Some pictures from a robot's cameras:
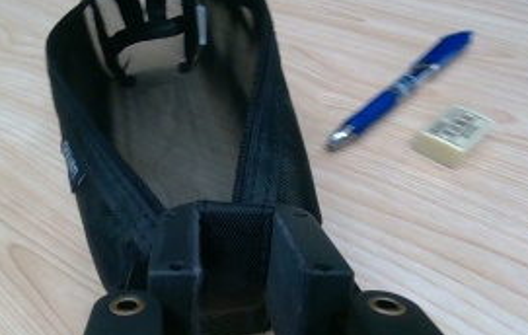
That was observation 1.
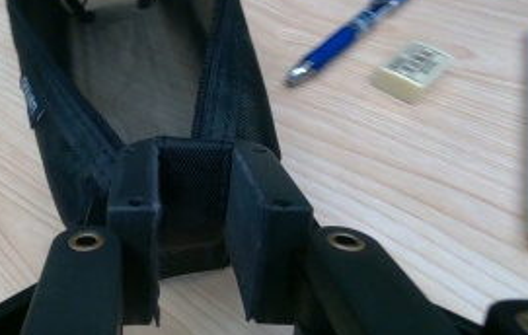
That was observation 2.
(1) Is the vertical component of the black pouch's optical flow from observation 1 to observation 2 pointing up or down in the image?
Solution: up
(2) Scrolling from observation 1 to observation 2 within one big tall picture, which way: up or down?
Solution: down
